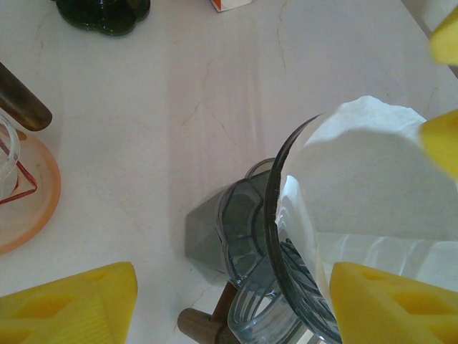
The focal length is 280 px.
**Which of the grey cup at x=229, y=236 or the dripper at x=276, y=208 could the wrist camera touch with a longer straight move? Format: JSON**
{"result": "the grey cup"}

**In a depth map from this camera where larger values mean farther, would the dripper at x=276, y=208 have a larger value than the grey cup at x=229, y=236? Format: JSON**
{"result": "no"}

